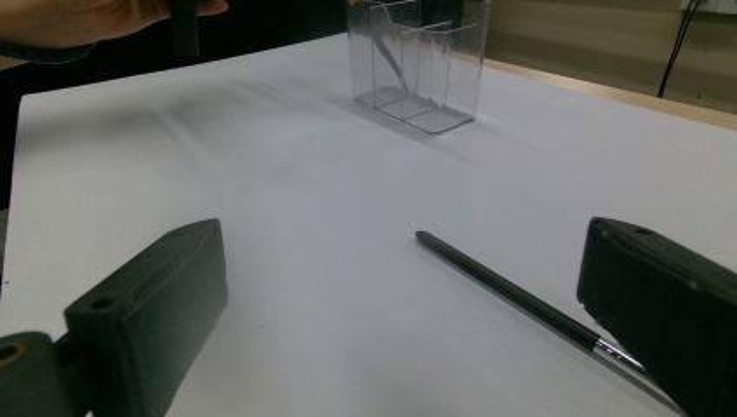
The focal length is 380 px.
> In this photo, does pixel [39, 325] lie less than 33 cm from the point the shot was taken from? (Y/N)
Y
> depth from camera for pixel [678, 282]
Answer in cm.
6.0 cm
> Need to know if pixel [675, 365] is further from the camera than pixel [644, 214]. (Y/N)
N
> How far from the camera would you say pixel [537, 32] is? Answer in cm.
140.2 cm
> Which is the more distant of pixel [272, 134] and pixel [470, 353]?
pixel [272, 134]
